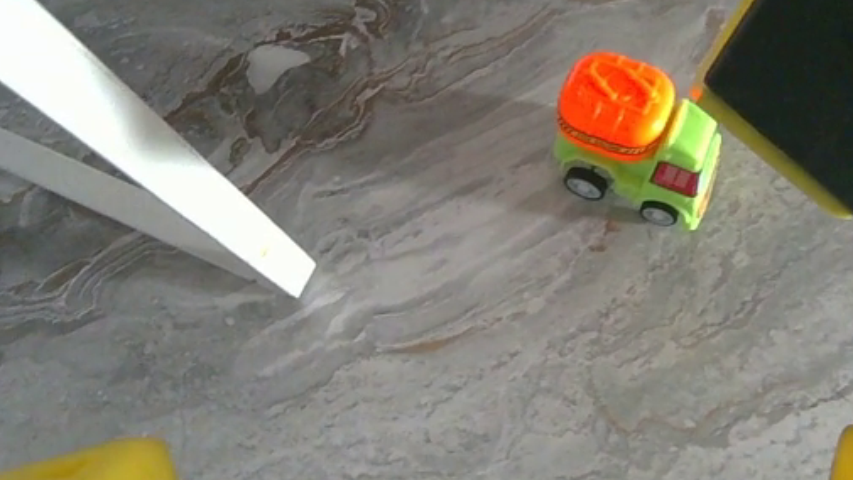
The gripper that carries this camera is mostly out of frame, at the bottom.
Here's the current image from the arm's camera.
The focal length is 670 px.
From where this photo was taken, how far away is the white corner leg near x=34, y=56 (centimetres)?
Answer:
9.2 cm
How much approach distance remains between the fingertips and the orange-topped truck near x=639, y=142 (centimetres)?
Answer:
9.6 cm
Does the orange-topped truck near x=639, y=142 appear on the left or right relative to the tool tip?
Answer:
right
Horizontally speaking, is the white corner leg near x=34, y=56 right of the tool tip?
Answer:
no
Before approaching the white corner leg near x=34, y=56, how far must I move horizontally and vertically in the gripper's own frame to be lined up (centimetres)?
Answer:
left 6.5 cm; up 5.3 cm
